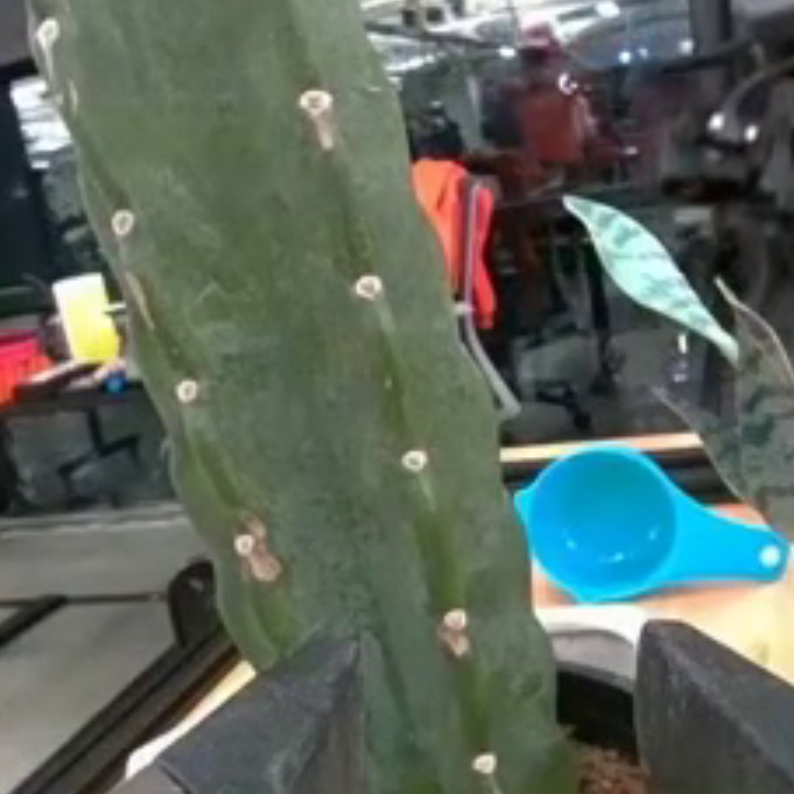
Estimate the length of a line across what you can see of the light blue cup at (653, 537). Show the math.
Physical size ~ 7.4 cm
Opposite edges: (642, 455), (660, 587)
Size in pixels = sqrt((660 - 642)**2 + (587 - 455)**2) = 133 px
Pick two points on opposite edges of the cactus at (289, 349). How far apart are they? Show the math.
Physical size ~ 5.5 cm
Opposite edges: (153, 394), (449, 297)
Size in pixels = sqrt((449 - 153)**2 + (394 - 297)**2) = 311 px
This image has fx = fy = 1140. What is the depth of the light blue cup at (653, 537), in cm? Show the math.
Depth = focal length * physical size / size in pixels = 1140 * 7.4 / 133 = 63.4 cm
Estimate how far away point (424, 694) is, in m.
0.211
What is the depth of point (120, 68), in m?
0.181
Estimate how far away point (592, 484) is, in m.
0.648
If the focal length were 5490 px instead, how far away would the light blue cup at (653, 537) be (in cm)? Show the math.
Depth = focal length * physical size / size in pixels = 5490 * 7.4 / 133 = 305.5 cm
